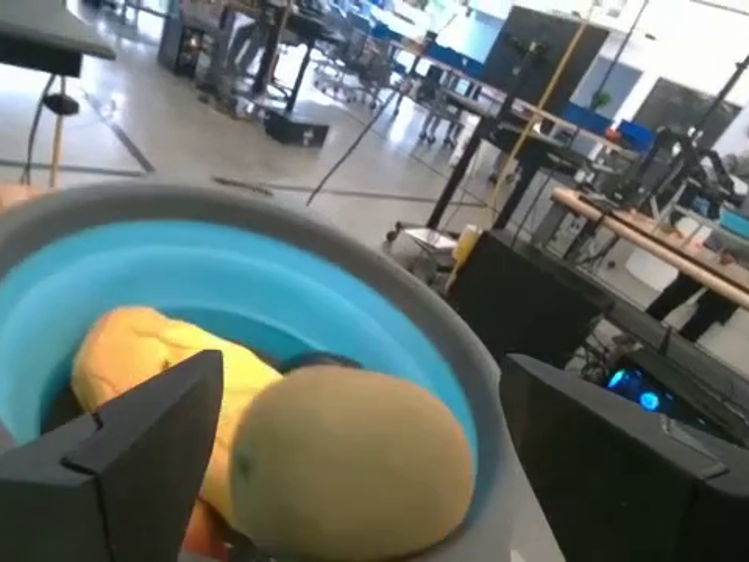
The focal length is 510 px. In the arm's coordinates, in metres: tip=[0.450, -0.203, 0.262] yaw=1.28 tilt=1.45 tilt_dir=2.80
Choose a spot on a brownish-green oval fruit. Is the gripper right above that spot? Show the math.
Brownish-green oval fruit: pixel (353, 467)
Going straight down, the gripper lands at: (331, 447)
Offset right in the picture ≈ 0.007 m
Offset up in the picture ≈ -0.002 m
Picture right, in the arm's axes = (cos(yaw), sin(yaw)) = (cos(1.28), sin(1.28)) = (0.287, 0.958)
Picture up, in the arm's axes = (-sin(yaw), cos(yaw)) = (-0.958, 0.287)
Move = offset right × picture right + offset up × picture up = 0.007 × (0.287, 0.958) + (-0.002) × (-0.958, 0.287) = (0.004, 0.006) m
Goal = tip + move = (0.450, -0.203) + (0.004, 0.006) = (0.454, -0.197) m
Distance to move = √(0.004² + 0.006²) = 0.007 m
Lined up (within 0.02 m)? 0.007 < 0.02, so yes
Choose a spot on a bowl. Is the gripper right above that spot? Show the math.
Bowl: pixel (211, 255)
Going straight down, the gripper lands at: (331, 447)
Offset right in the picture ≈ -0.047 m
Offset up in the picture ≈ 0.137 m
Picture right, in the arm's axes = (cos(yaw), sin(yaw)) = (cos(1.28), sin(1.28)) = (0.287, 0.958)
Picture up, in the arm's axes = (-sin(yaw), cos(yaw)) = (-0.958, 0.287)
Move = offset right × picture right + offset up × picture up = -0.047 × (0.287, 0.958) + 0.137 × (-0.958, 0.287) = (-0.145, -0.006) m
Goal = tip + move = (0.450, -0.203) + (-0.145, -0.006) = (0.305, -0.209) m
Distance to move = √((-0.145)² + (-0.006)²) = 0.145 m
Lined up (within 0.02 m)? 0.145 ≥ 0.02, so no
